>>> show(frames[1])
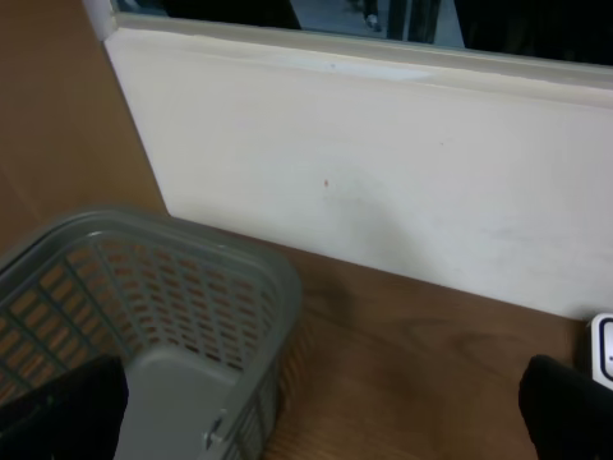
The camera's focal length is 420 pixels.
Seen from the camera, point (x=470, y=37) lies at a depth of 47.9 centimeters.
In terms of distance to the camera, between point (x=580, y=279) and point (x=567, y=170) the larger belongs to point (x=580, y=279).
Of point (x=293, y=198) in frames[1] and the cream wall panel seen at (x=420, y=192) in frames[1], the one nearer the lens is the cream wall panel seen at (x=420, y=192) in frames[1].
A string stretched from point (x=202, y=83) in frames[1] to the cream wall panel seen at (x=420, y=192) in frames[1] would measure 35.9 centimeters.
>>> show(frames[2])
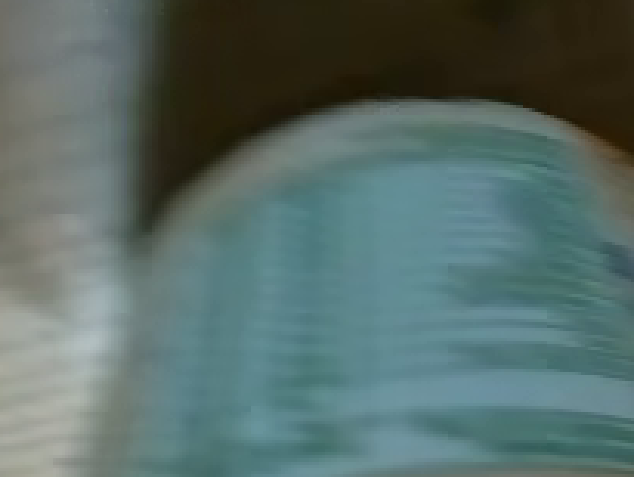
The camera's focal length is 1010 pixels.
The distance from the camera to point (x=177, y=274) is 9.6 centimeters.
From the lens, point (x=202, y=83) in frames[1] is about 61.6 centimeters away.
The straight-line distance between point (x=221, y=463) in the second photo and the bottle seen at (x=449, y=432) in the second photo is 1.6 centimeters.
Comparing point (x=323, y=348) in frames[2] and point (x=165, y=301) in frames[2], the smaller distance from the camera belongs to point (x=323, y=348) in frames[2].
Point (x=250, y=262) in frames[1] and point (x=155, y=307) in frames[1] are 21.4 centimeters apart.
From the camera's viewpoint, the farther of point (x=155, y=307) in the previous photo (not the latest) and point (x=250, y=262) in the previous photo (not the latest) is point (x=155, y=307) in the previous photo (not the latest).
